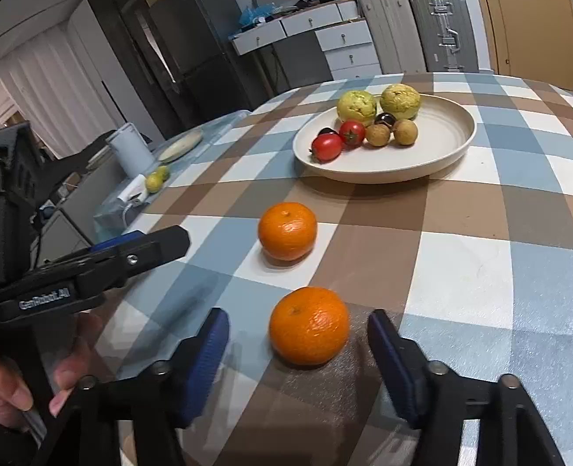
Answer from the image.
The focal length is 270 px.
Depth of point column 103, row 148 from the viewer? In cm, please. 114.6
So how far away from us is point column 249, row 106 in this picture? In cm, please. 208.5
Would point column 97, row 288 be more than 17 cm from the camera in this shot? No
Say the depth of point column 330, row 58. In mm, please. 1598
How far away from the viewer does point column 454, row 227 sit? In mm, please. 167
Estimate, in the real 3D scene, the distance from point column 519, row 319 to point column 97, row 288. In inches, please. 9.3
